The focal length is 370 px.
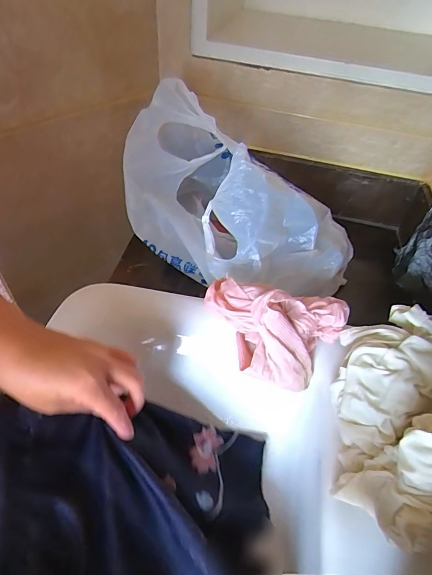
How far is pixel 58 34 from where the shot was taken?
56.8 cm

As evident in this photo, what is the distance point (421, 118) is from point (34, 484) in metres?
0.73

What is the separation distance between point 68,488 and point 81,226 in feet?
1.73

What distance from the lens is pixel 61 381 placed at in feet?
0.94

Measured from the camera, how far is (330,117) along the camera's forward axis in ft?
2.09

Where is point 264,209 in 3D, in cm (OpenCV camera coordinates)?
(5.5, -8.9, 41.9)

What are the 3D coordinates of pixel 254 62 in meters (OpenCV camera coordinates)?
(0.063, -0.370, 0.606)

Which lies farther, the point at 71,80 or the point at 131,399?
the point at 71,80

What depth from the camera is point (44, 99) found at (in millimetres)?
615

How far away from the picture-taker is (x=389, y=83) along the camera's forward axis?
0.61 metres

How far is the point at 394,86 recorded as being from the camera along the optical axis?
61.7cm

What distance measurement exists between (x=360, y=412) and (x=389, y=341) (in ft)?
0.25

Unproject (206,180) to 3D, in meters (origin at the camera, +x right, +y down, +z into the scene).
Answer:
(-0.016, -0.189, 0.652)

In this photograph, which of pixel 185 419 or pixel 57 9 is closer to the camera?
pixel 185 419

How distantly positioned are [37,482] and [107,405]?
8.2cm

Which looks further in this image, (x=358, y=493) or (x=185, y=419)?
(x=185, y=419)

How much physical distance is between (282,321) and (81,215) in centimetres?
51.2

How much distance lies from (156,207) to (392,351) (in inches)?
14.67

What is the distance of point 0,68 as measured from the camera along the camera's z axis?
0.57 metres

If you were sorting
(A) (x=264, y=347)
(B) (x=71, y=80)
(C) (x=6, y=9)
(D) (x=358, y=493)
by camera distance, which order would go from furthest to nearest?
(B) (x=71, y=80), (C) (x=6, y=9), (A) (x=264, y=347), (D) (x=358, y=493)

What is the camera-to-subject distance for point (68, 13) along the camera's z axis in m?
0.55

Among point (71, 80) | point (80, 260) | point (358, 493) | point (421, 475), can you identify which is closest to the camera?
point (421, 475)

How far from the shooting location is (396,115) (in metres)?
0.63
